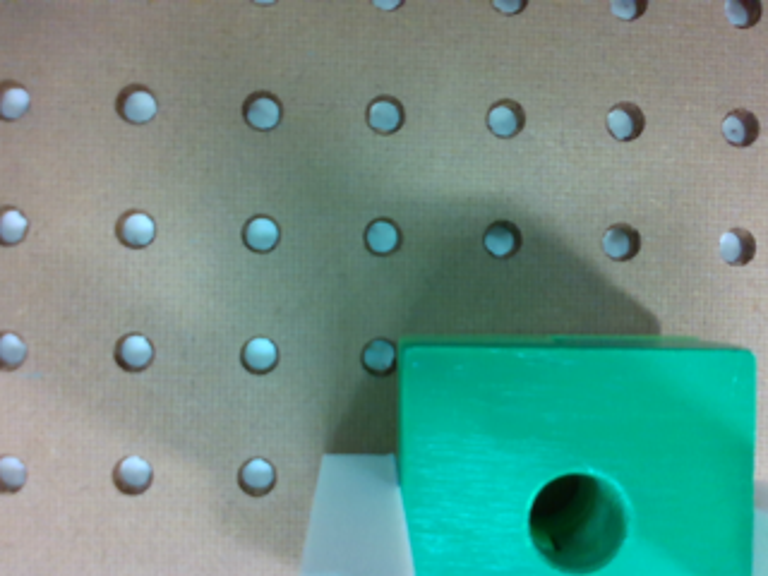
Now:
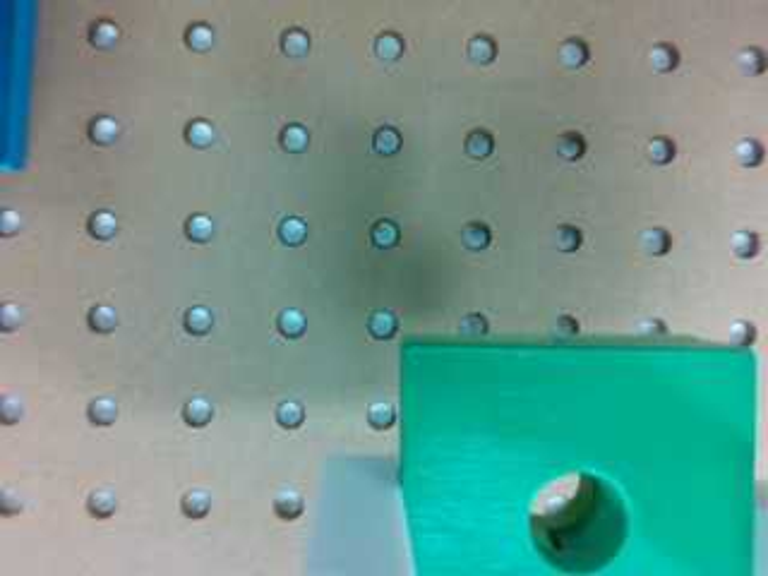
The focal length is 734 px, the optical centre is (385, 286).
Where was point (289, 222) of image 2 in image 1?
[256, 221]
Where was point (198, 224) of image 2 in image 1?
[134, 225]
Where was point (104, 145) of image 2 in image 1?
[11, 120]
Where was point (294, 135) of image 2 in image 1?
[262, 108]
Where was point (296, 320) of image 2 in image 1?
[265, 350]
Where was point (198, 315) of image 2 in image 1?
[134, 346]
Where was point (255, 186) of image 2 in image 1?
[211, 174]
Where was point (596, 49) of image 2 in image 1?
out of view
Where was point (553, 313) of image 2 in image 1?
hidden
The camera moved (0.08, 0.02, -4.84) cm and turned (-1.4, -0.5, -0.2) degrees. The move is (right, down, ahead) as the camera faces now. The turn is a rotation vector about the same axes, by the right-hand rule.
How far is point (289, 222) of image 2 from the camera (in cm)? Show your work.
Match in image 1: (256, 221)
Lens distortion: small
With the camera's turn undone = (256, 221) rotated by (1.4, 0.5, 0.2) degrees = (263, 203)
Shift in x = 263 - 289 = -26 px
Pixels from centre = 263 - 385 = -122 px
Depth = (focal length × move right - pixels from centre × move ahead) / shift = (734 × 0.08 - (-122) × (-4.84)) / (-26) = (58.72 - 590.48) / (-26) = -531.76 / (-26) = 20.5 cm
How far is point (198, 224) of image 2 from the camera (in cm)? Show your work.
Match in image 1: (134, 225)
Lens distortion: small
With the camera's turn undone = (134, 225) rotated by (1.4, 0.5, 0.2) degrees = (141, 206)
Shift in x = 141 - 198 = -57 px
Pixels from centre = 141 - 385 = -244 px
Depth = (focal length × move right - pixels from centre × move ahead) / shift = (734 × 0.08 - (-244) × (-4.84)) / (-57) = (58.72 - 1180.96) / (-57) = -1122.24 / (-57) = 19.7 cm
